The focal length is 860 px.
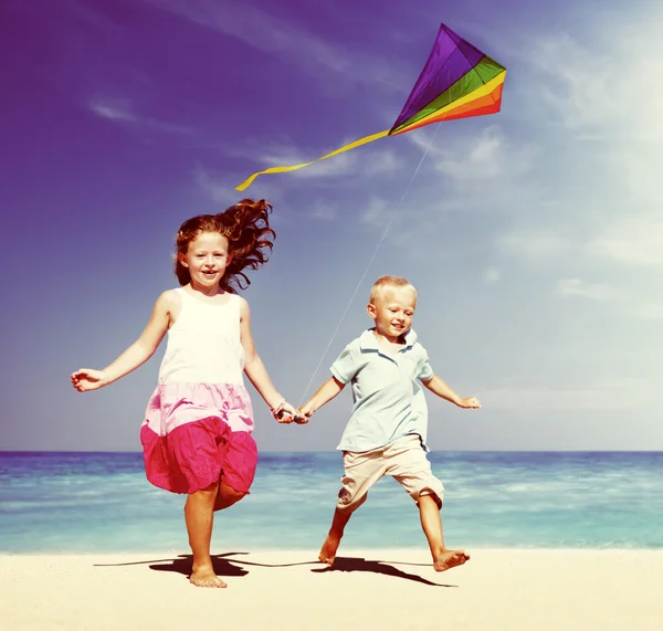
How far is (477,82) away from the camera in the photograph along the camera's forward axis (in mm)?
5707

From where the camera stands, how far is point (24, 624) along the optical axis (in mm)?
3549

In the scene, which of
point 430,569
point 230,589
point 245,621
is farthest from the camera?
point 430,569

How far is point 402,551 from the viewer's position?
6199 millimetres

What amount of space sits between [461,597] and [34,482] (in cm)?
2123

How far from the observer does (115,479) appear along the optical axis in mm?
23703

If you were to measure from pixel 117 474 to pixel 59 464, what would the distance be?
420 inches

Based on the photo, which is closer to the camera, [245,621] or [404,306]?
[245,621]

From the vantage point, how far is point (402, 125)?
5.44m

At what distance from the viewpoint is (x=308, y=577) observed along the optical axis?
182 inches

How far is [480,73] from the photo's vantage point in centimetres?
570

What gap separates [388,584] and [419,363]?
4.06 ft

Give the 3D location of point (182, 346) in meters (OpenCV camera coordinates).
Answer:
(-0.77, 0.16, 4.43)

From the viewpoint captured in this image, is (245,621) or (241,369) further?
(241,369)

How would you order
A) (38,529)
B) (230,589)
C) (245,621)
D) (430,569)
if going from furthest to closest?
(38,529)
(430,569)
(230,589)
(245,621)

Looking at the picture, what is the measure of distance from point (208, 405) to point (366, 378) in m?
0.93

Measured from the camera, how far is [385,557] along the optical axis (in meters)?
5.73

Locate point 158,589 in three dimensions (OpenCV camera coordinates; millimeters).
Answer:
(-842, 1335, 4191)

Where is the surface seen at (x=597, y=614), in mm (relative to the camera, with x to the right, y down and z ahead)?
(1155, 1302, 3740)

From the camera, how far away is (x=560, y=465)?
35.7 metres

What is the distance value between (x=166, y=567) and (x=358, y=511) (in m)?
7.84

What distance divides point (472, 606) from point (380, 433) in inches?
44.2

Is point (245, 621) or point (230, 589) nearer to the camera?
point (245, 621)
